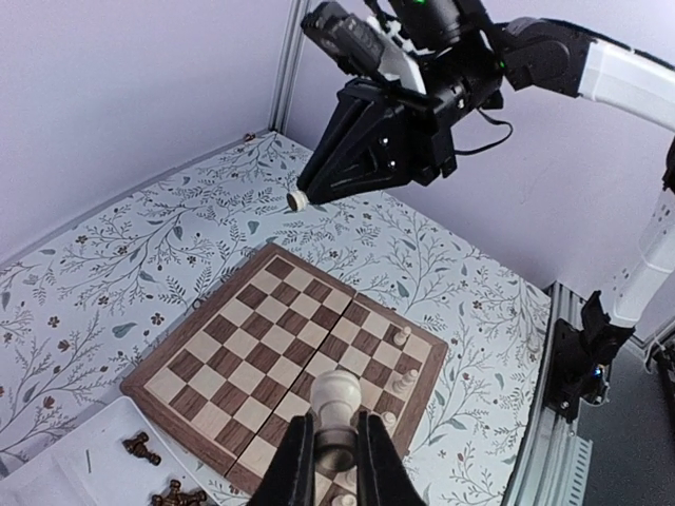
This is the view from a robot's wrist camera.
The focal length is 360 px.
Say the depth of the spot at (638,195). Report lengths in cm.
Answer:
~49.8 centimeters
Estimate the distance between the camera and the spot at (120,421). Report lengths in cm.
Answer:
~29.7 centimeters
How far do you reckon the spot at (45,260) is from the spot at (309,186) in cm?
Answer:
~42.9 centimeters
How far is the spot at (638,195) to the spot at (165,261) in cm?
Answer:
~80.8 centimeters
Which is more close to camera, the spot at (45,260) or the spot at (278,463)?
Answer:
the spot at (278,463)
